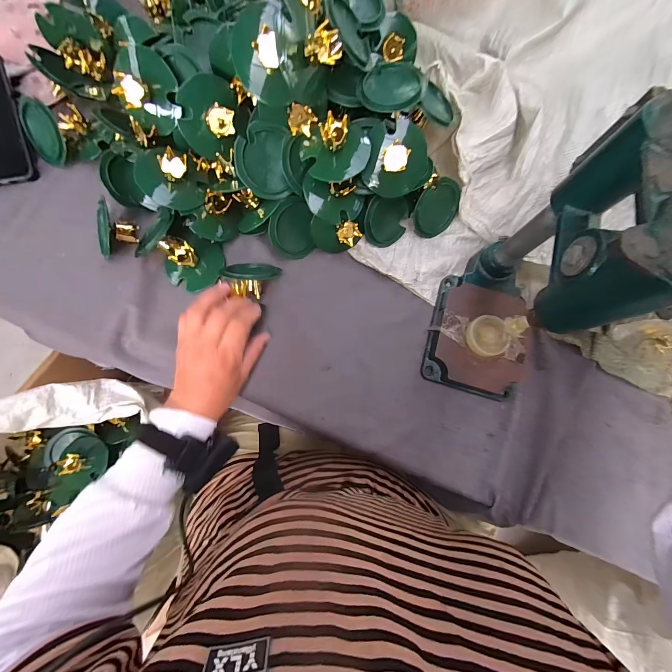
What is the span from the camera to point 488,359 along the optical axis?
37.5 cm

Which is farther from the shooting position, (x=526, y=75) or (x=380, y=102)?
(x=526, y=75)

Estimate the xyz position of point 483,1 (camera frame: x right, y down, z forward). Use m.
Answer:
(0.227, -0.516, 0.458)

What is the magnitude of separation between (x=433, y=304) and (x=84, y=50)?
0.582 metres

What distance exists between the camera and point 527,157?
41.0 cm

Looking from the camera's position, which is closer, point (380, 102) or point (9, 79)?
point (380, 102)

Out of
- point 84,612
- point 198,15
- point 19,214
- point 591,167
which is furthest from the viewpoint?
point 19,214

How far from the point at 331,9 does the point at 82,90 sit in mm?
373

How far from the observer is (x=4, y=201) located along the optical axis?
0.396 m

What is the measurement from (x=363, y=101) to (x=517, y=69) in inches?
12.19

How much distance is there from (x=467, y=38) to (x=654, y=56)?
10.15 inches

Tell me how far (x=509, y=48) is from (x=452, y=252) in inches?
12.68

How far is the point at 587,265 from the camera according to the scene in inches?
8.39

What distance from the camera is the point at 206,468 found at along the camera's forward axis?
0.342 m

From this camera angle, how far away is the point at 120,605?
23.6cm

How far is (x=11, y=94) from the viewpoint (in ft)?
1.293

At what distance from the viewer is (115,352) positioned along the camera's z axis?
384mm

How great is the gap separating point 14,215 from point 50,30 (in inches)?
9.72

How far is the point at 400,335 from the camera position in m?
0.399

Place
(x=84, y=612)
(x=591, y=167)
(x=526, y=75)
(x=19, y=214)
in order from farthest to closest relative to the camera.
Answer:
(x=526, y=75) → (x=19, y=214) → (x=591, y=167) → (x=84, y=612)

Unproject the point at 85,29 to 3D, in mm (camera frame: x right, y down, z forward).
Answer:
(-341, -417, 404)

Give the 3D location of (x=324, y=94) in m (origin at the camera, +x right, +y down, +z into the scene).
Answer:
(-0.013, -0.270, 0.333)

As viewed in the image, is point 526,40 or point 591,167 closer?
point 591,167
